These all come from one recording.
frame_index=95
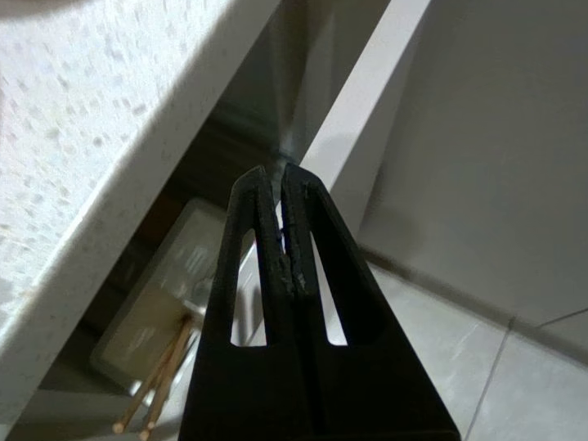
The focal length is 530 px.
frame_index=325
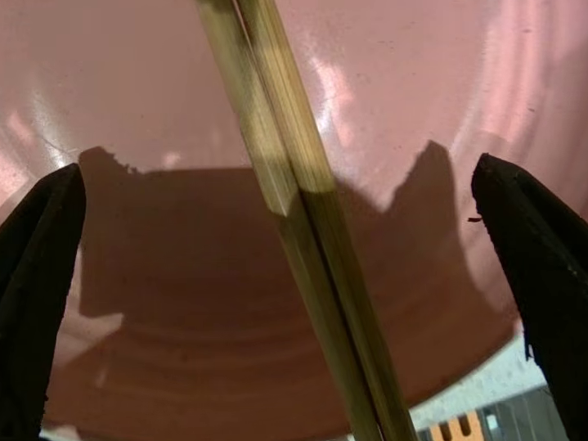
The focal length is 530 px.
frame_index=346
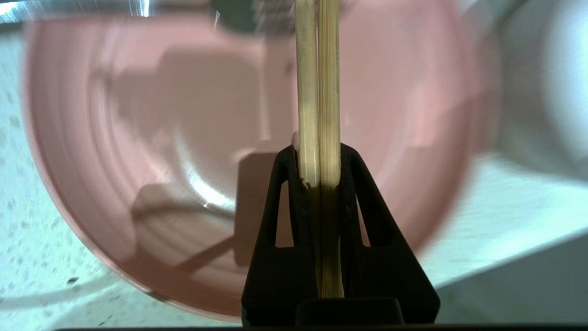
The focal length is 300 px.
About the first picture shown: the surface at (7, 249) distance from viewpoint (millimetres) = 171
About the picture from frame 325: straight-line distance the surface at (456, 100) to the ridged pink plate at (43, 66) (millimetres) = 106
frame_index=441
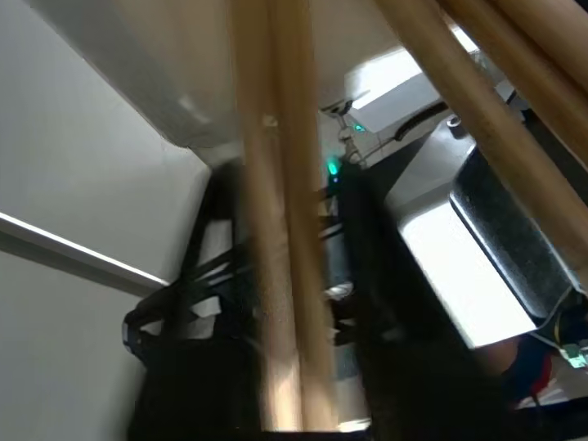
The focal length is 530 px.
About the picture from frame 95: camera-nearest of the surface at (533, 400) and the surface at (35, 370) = surface at (35, 370)
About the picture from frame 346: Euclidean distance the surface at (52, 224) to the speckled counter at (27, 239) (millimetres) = 13
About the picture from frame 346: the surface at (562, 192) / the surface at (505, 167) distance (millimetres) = 40
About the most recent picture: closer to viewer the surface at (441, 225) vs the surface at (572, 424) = surface at (441, 225)
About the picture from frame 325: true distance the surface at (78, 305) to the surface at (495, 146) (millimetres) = 114
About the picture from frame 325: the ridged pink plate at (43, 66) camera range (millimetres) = 125
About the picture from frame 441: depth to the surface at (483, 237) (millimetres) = 306
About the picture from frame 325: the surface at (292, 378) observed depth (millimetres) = 126
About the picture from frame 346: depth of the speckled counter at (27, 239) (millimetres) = 140
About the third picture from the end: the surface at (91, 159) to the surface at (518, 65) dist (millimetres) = 111
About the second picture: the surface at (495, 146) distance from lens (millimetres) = 143
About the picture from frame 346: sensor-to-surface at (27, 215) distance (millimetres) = 140
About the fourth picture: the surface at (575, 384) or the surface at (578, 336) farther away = surface at (575, 384)
